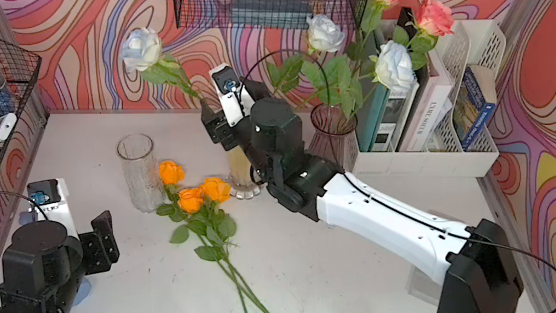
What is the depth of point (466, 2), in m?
1.021
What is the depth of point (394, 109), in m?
0.958
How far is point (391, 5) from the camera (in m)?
0.872
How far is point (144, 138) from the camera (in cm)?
92.7
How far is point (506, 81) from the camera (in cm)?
109.0
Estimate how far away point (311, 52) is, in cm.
81.8
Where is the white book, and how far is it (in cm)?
(436, 95), 91.4 cm
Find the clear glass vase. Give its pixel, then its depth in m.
(140, 168), 0.906 m
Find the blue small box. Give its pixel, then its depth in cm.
(472, 113), 103.0 cm
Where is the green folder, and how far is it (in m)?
(375, 94), 0.897 m
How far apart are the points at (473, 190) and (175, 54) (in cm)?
80.1
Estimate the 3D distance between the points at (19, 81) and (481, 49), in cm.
104.7
